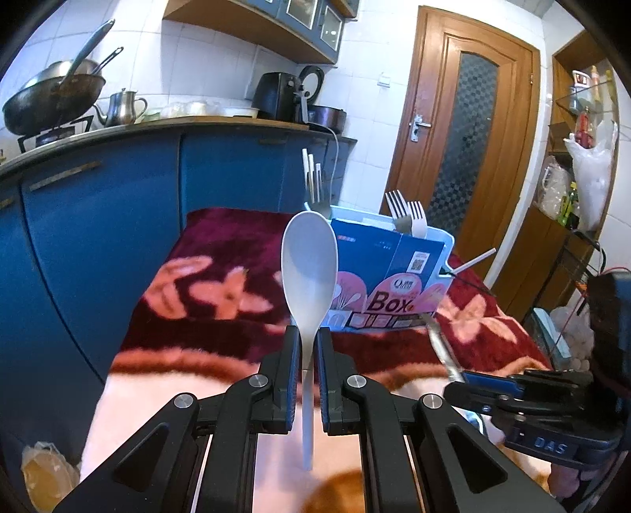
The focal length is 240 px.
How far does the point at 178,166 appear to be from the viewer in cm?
47.5

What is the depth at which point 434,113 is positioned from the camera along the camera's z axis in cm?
108.6

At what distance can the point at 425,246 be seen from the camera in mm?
216

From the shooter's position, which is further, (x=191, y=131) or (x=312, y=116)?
(x=312, y=116)

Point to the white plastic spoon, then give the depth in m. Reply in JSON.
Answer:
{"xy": [308, 272], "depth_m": 0.122}

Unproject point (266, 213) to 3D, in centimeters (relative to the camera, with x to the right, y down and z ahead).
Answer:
(-9.5, -12.1, 50.9)

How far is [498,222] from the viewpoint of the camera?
1183 millimetres

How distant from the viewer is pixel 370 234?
0.21 metres

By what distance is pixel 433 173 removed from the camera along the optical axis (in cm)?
126.4

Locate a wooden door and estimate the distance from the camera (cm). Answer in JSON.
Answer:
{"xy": [465, 130], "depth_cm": 105.3}

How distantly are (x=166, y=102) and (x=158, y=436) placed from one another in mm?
1154

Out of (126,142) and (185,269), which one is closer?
(185,269)

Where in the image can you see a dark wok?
[51,98]

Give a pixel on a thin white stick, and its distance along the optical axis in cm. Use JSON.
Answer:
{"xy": [473, 262], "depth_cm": 24.3}

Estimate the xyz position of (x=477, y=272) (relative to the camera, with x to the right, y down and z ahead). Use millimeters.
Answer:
(1144, 20, 1382)

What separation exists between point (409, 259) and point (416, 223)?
0.08 meters

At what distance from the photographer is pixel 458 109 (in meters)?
1.01

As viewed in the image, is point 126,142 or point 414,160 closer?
point 126,142

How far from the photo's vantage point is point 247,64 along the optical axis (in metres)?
0.95

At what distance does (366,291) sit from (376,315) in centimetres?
3.9

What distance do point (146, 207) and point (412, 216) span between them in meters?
0.52
